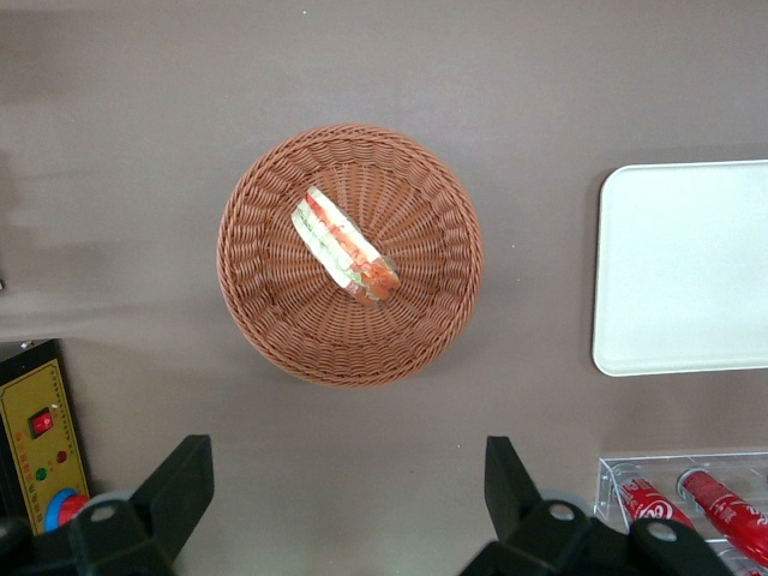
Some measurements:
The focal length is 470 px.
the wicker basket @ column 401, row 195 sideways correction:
right by 3 cm
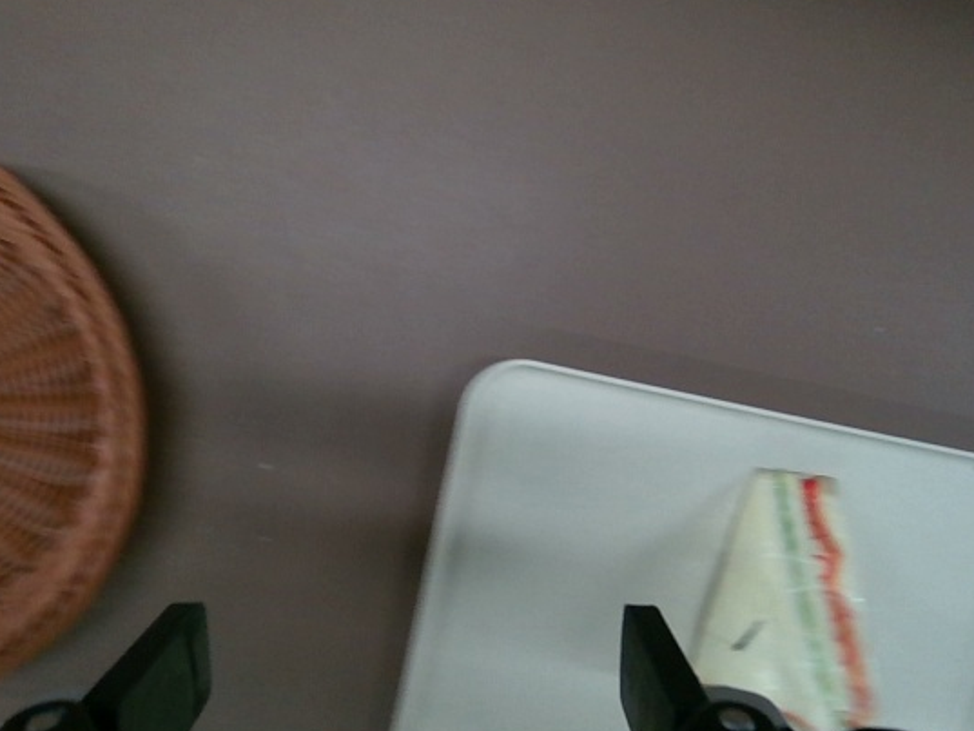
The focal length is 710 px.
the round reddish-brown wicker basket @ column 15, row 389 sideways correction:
left by 23 cm
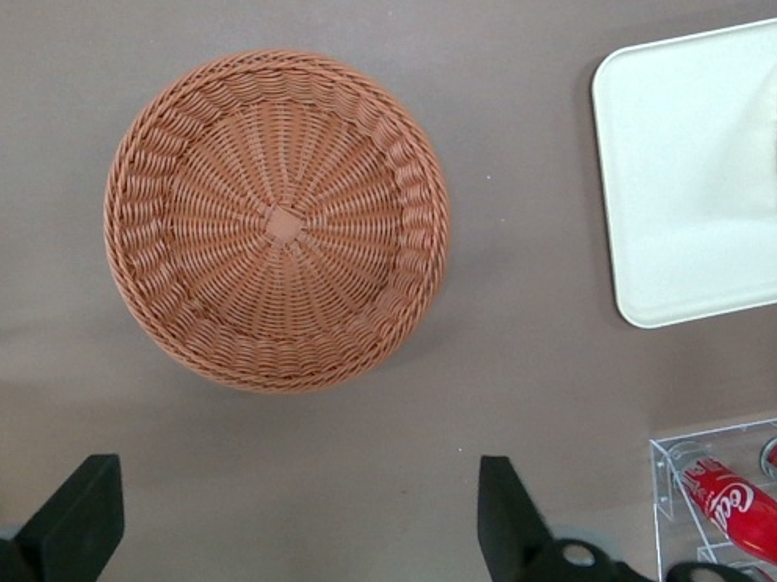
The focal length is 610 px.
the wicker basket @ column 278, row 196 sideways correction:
left by 5 cm
